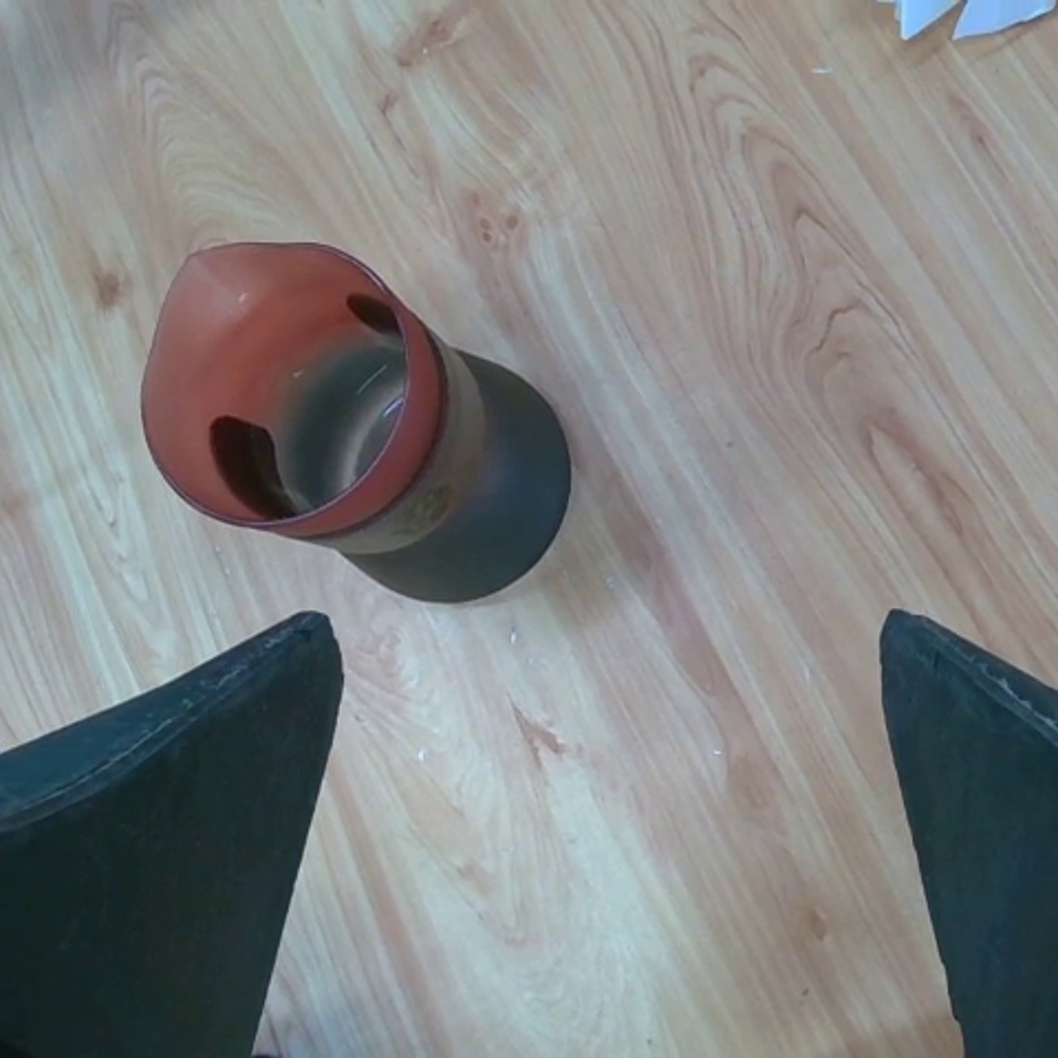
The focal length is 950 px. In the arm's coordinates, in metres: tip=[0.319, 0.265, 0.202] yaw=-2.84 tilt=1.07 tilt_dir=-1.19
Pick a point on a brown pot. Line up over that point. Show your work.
Brown pot: pixel (351, 439)
Going straight down, the gripper lands at: (676, 674)
Error right in the image ~ -0.106 m
Error up in the image ~ 0.078 m
Image right, in the arm's axes = (cos(yaw), sin(yaw)) = (cos(-2.84), sin(-2.84)) = (-0.955, -0.297)
Image up, in the arm's axes = (-sin(yaw), cos(yaw)) = (0.297, -0.955)
Move = error right * image right + error up * image up = -0.106 * (-0.955, -0.297) + 0.078 * (0.297, -0.955) = (0.124, -0.043) m
Target = tip + move = (0.319, 0.265) + (0.124, -0.043) = (0.443, 0.222) m
Distance to move = sqrt(0.124**2 + (-0.043)**2) = 0.131 m
Lined up to begin with (within 0.02 m)? 0.131 >= 0.02, so no
